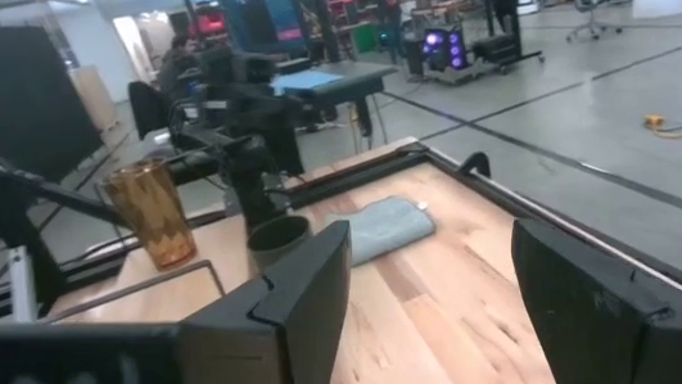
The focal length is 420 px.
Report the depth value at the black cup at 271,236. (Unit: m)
Roughly 0.508 m
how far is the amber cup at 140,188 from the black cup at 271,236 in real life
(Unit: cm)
Roughly 22.7 cm
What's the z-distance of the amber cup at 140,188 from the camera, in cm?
Roughly 58.3 cm
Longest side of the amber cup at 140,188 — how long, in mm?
Roughly 165 mm
